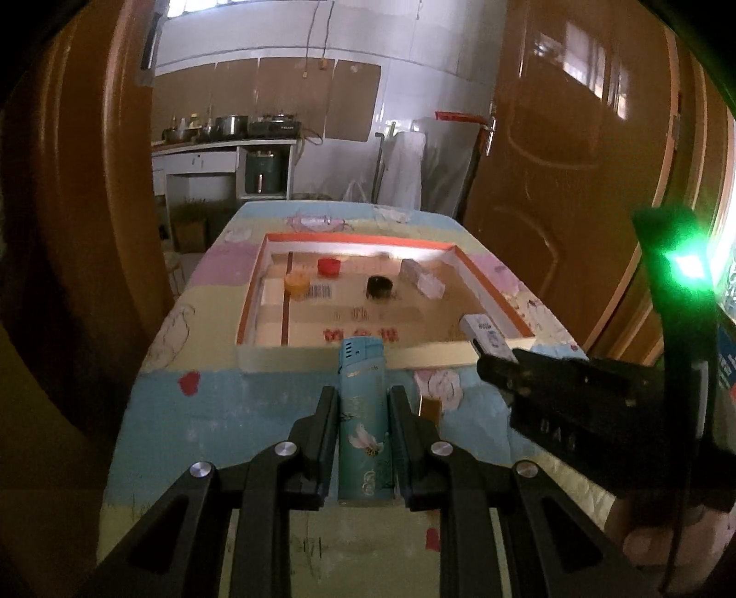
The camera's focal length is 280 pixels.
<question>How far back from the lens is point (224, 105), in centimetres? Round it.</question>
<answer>Point (224, 105) is at a depth of 139 centimetres.</answer>
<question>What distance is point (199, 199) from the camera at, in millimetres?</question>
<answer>The distance from the camera to point (199, 199) is 1607 millimetres.</answer>
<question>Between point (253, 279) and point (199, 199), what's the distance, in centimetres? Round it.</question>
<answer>distance from point (253, 279) to point (199, 199) is roughly 187 centimetres</answer>
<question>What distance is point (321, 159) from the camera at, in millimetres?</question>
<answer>Point (321, 159) is at a depth of 1790 millimetres.</answer>
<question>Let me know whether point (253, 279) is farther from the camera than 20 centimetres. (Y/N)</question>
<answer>Y</answer>
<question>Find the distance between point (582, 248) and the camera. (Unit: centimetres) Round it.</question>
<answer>The camera sees point (582, 248) at a depth of 54 centimetres.</answer>
